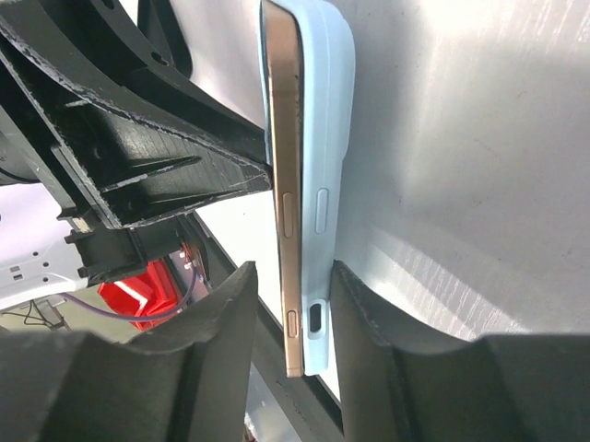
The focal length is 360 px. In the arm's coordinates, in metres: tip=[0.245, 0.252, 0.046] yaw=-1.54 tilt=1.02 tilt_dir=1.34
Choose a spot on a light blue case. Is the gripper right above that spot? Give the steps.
Light blue case: at (326, 36)
Where the gripper would land: (358, 238)
Gap right in the image ≈ 0.002 m
Gap up in the image ≈ 0.086 m
Image right, in the arm's axes = (cos(yaw), sin(yaw)) = (cos(-1.54), sin(-1.54)) = (0.031, -1.000)
Image up, in the arm's axes = (-sin(yaw), cos(yaw)) = (1.000, 0.031)
Move = gap right · image right + gap up · image up = 0.002 · (0.031, -1.000) + 0.086 · (1.000, 0.031) = (0.086, 0.001) m
New position = tip + move = (0.245, 0.252) + (0.086, 0.001) = (0.331, 0.253) m
Distance to move = √(0.086² + 0.001²) = 0.086 m
Lined up (within 0.02 m)? 0.086 ≥ 0.02, so no
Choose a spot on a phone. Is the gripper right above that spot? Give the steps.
Phone: at (283, 41)
Where the gripper would land: (358, 238)
Gap right in the image ≈ -0.004 m
Gap up in the image ≈ 0.085 m
Image right, in the arm's axes = (cos(yaw), sin(yaw)) = (cos(-1.54), sin(-1.54)) = (0.031, -1.000)
Image up, in the arm's axes = (-sin(yaw), cos(yaw)) = (1.000, 0.031)
Move = gap right · image right + gap up · image up = -0.004 · (0.031, -1.000) + 0.085 · (1.000, 0.031) = (0.085, 0.007) m
New position = tip + move = (0.245, 0.252) + (0.085, 0.007) = (0.330, 0.259) m
Distance to move = √(0.085² + 0.007²) = 0.085 m
Lined up (within 0.02 m)? 0.085 ≥ 0.02, so no
